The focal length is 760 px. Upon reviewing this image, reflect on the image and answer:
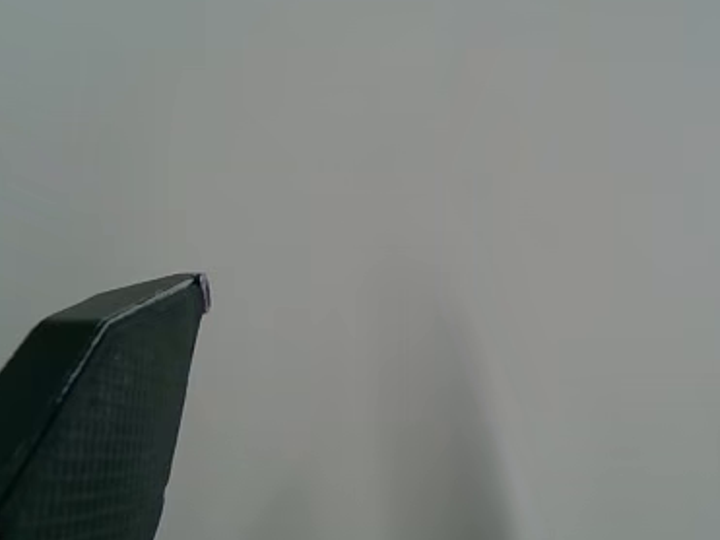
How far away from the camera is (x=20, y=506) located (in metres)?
0.060

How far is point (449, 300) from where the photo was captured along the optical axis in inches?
6.12

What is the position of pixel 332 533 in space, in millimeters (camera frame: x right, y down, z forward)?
(-4, 39, 115)

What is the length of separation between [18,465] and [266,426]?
65mm

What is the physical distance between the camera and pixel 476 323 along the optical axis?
0.153m

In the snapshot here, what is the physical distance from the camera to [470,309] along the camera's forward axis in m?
0.155

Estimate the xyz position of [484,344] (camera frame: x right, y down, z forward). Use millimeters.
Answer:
(25, 15, 149)

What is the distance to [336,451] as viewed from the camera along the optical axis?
0.125 metres

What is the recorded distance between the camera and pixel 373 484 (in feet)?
0.402

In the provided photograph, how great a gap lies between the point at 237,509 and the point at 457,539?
35 millimetres

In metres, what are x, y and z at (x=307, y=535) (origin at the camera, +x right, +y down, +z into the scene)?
(-0.007, 0.039, 0.113)

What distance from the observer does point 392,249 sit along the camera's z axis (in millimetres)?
161

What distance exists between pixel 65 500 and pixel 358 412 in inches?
2.76

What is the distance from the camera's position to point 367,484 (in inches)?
4.82

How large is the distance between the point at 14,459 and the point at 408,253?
10.9 centimetres

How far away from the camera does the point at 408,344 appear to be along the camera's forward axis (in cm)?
14.5
